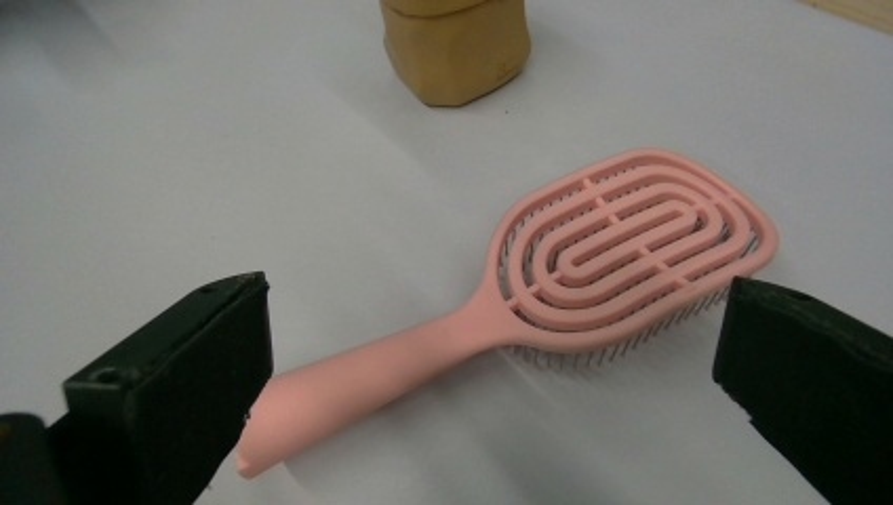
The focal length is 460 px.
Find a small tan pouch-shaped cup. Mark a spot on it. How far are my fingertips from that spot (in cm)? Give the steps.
Where the fingertips would meet: at (481, 279), depth ≈ 11.2 cm
Small tan pouch-shaped cup: at (458, 41), depth ≈ 23.1 cm
Ahead = object depth - fingertip depth = 23.1 - 11.2 = 11.9 cm
Right of the fingertips ≈ -0.3 cm
Down from the fingertips ≈ -11.4 cm
Distance = √(ahead² + right² + down²) = √(11.9² + (-0.3)² + (-11.4)²) = 16.5 cm
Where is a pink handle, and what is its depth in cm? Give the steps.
Location: (314, 398)
Opposite edges: (343, 352), (374, 409)
Size in pixels = √((374 - 343)² + (409 - 352)²) = 65 px
Physical size ≈ 2.3 cm
Distance = focal length · physical size / size in pixels = 460 · 2.3 / 65 = 16.3 cm
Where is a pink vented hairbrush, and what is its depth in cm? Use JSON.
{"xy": [624, 245], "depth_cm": 17.5}
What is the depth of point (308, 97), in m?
0.283
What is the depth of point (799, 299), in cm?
7.6
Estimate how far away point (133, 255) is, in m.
0.234
